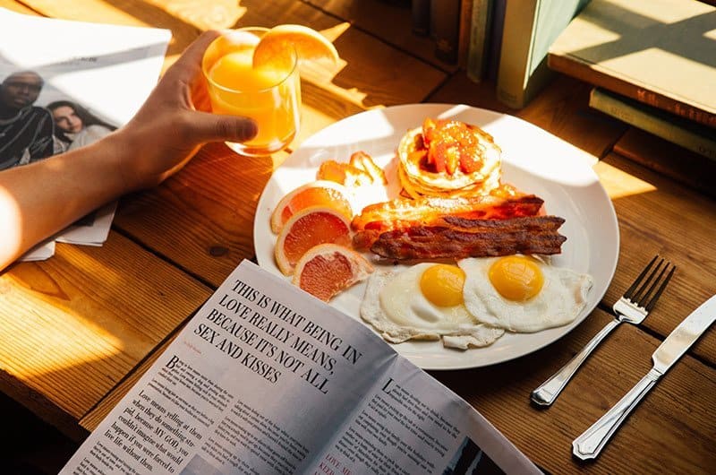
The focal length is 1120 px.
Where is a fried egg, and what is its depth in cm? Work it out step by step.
Location: (423, 307)
Opposite edges: (366, 289), (502, 331)
Apparent size = sqrt((502 - 366)^2 + (331 - 289)^2) = 142 px
True size ≈ 10.3 cm
Distance from the camera = focal length * true size / apparent size = 1120 * 10.3 / 142 = 81.2 cm
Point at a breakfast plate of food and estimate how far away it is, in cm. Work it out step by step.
Location: (444, 230)
Opposite edges: (259, 201), (616, 260)
Apparent size = sqrt((616 - 259)^2 + (260 - 201)^2) = 362 px
True size ≈ 27.6 cm
Distance from the camera = focal length * true size / apparent size = 1120 * 27.6 / 362 = 85.4 cm
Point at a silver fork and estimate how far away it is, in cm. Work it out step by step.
Location: (625, 312)
Opposite edges: (537, 403), (669, 263)
Apparent size = sqrt((669 - 537)^2 + (403 - 263)^2) = 192 px
True size ≈ 14.1 cm
Distance from the camera = focal length * true size / apparent size = 1120 * 14.1 / 192 = 82.2 cm
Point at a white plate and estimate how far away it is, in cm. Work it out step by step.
Location: (519, 168)
Opposite edges: (277, 168), (618, 241)
Apparent size = sqrt((618 - 277)^2 + (241 - 168)^2) = 349 px
True size ≈ 27.8 cm
Distance from the camera = focal length * true size / apparent size = 1120 * 27.8 / 349 = 89.2 cm
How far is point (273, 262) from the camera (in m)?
0.846
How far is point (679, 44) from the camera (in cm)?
90.4
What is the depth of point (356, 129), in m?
0.933
